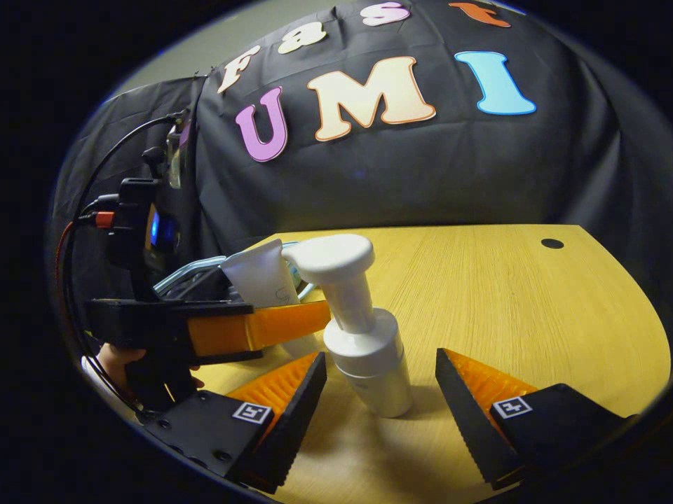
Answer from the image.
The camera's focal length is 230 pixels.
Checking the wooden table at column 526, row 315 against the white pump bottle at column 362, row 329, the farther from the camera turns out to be the wooden table.
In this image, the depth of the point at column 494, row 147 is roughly 39 centimeters.
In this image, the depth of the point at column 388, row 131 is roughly 52 centimeters.
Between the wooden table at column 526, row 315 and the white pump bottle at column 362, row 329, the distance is 25 centimeters.
